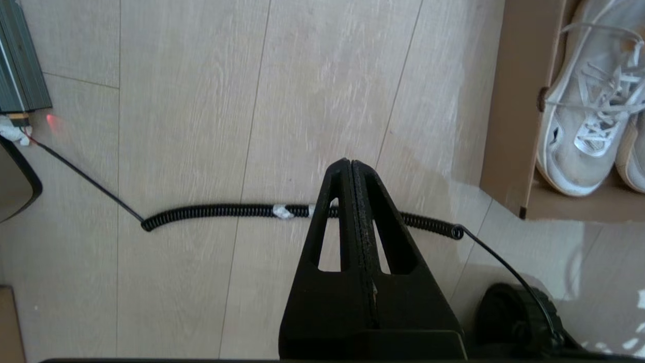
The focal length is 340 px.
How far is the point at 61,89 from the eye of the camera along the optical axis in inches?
20.47

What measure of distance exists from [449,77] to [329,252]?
33.7 cm

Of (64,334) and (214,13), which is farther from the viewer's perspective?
(64,334)

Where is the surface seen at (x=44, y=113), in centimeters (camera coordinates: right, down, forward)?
(-44.8, -11.0, 53.3)

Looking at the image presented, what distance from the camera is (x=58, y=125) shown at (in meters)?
0.539

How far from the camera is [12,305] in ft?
2.146

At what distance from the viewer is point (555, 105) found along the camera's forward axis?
47.2 centimetres

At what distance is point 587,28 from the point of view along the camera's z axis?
0.442 meters

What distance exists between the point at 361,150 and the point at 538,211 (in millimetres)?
262

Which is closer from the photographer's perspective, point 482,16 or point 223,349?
point 482,16

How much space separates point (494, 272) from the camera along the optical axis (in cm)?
61.1

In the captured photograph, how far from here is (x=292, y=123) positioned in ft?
1.744

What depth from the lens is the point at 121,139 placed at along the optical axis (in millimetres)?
544

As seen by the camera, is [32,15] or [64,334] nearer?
[32,15]

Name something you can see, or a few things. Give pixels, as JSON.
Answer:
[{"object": "coiled black cable", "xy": [223, 210]}]

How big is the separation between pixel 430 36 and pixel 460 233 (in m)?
0.320

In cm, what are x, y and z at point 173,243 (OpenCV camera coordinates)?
(-27.1, 11.2, 60.4)

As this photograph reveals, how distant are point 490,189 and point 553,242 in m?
0.186
